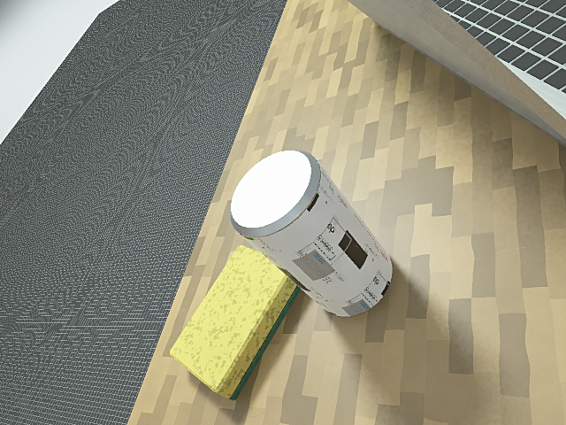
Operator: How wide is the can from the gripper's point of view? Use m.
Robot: Approx. 0.061 metres
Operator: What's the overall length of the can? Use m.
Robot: Approx. 0.132 metres
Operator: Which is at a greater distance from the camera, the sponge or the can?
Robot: The sponge
